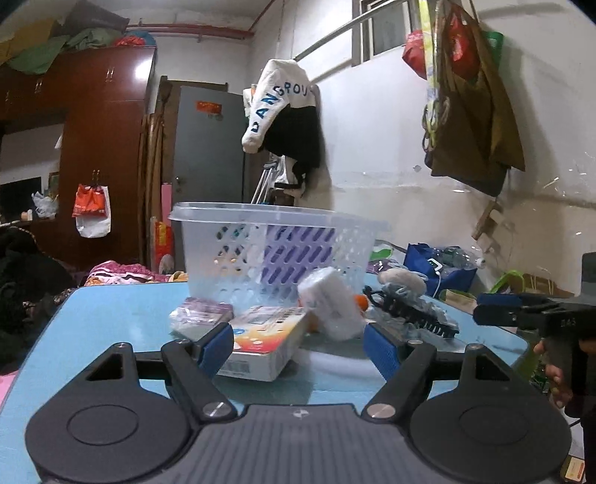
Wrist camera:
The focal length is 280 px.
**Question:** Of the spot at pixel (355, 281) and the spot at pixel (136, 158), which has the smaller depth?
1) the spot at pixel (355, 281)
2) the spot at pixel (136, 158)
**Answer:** 1) the spot at pixel (355, 281)

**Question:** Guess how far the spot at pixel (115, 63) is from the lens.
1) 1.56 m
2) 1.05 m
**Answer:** 1) 1.56 m

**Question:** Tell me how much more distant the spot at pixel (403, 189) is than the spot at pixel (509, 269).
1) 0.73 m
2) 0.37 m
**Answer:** 2) 0.37 m

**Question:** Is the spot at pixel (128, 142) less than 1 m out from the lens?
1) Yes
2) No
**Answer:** 2) No

